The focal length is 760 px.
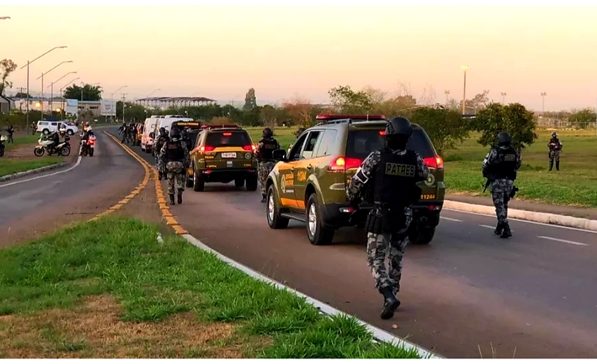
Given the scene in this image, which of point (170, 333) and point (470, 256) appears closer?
point (170, 333)

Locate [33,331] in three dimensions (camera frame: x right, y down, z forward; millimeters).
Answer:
(-2065, 1167, 5945)

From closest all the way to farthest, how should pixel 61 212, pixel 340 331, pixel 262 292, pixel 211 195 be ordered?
pixel 340 331 → pixel 262 292 → pixel 61 212 → pixel 211 195

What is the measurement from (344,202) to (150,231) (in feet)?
9.16

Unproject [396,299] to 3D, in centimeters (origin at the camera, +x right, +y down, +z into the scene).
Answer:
(90, 108, 698)

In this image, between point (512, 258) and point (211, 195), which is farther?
point (211, 195)

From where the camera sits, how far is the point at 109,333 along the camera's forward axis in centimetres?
592

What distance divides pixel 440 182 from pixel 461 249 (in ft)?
3.40

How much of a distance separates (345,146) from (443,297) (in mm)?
3585

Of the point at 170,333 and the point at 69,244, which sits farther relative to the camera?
the point at 69,244

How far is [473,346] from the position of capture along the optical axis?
597 centimetres

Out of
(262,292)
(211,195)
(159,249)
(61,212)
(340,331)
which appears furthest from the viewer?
(211,195)

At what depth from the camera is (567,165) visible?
1283 inches

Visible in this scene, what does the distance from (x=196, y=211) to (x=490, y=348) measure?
1124 cm

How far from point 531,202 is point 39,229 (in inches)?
418

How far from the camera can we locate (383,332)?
236 inches

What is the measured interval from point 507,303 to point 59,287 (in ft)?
14.7

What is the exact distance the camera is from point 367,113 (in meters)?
43.0

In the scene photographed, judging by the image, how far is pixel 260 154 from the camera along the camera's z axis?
18656 millimetres

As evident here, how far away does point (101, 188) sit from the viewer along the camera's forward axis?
2286 cm

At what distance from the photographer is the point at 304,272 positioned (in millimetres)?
9328

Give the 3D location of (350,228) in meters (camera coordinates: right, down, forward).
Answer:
(0.93, 0.83, 13.63)

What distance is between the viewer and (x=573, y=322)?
6797 mm
